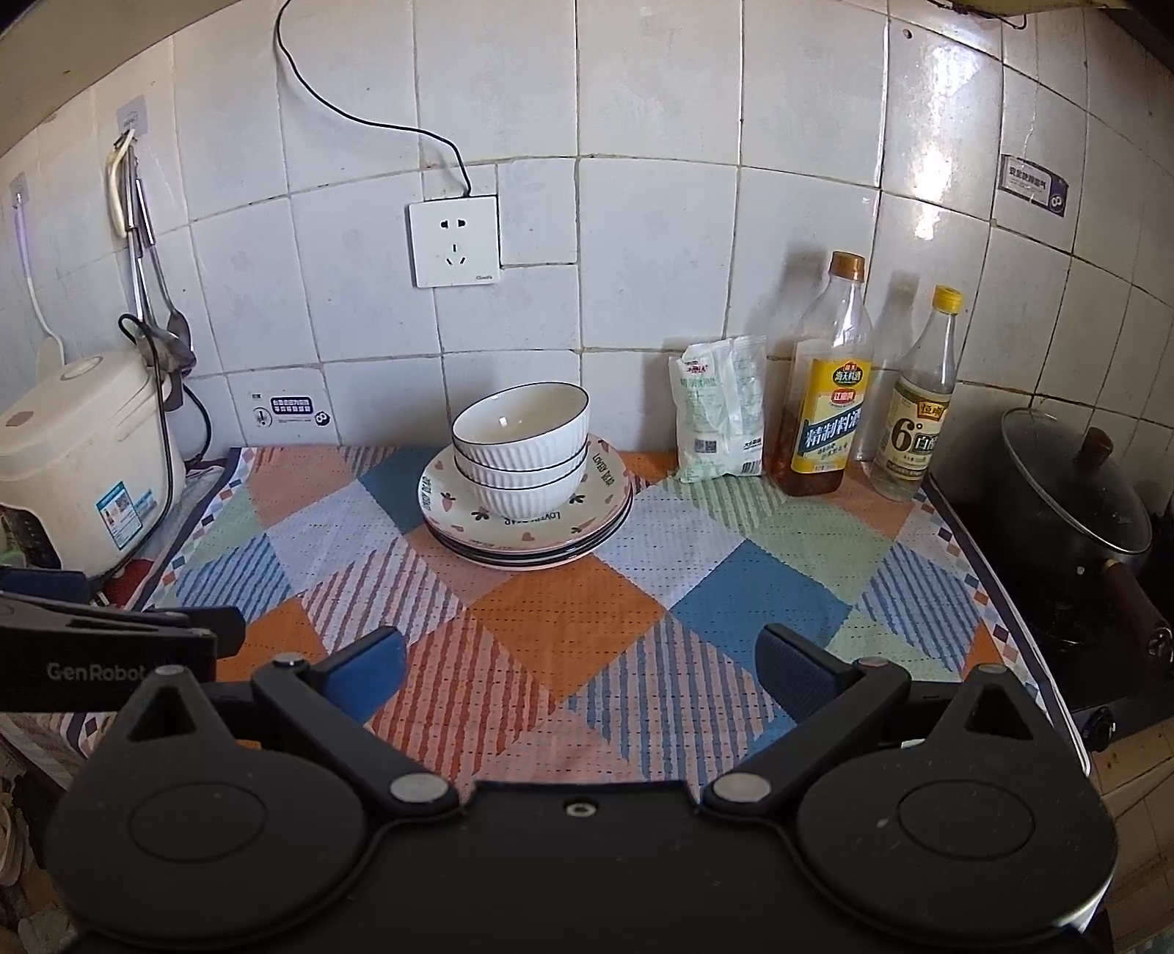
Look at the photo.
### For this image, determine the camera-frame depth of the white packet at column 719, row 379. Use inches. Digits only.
21.3

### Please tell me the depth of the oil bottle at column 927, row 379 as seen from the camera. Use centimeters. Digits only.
48.2

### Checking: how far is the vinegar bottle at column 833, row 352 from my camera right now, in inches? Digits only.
18.6

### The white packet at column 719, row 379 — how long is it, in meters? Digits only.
0.141

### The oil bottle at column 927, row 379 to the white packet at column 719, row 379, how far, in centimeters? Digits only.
23.2

